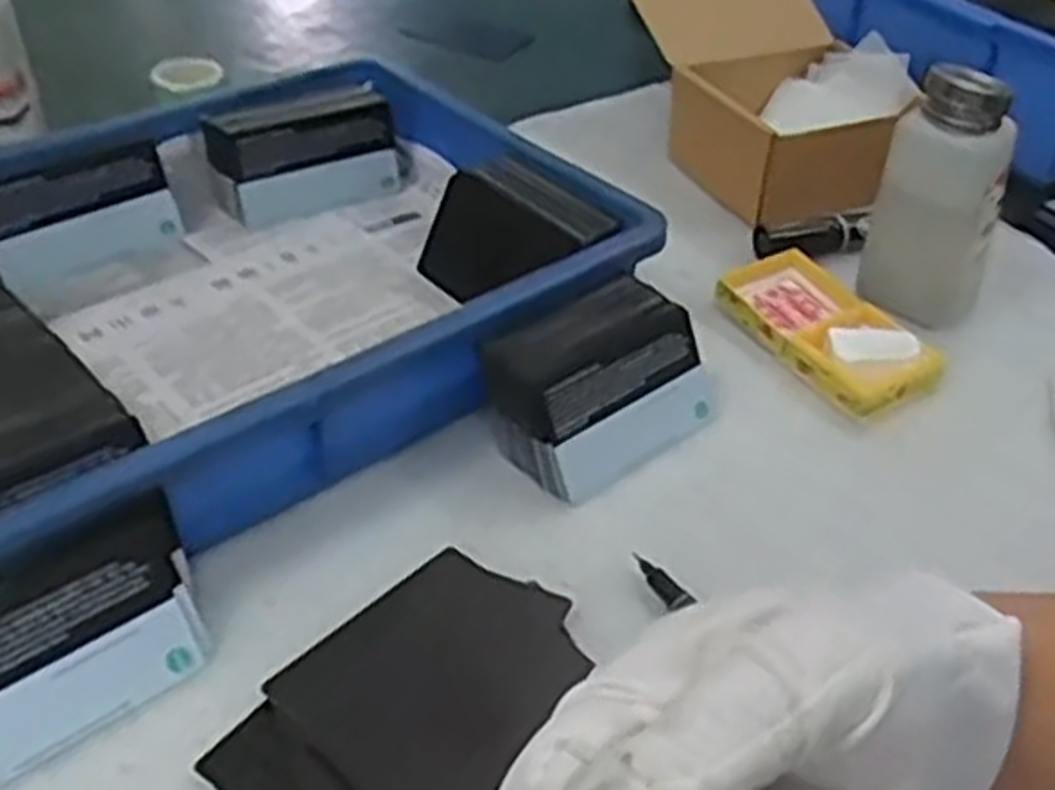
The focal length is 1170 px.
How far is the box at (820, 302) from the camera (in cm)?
57.2
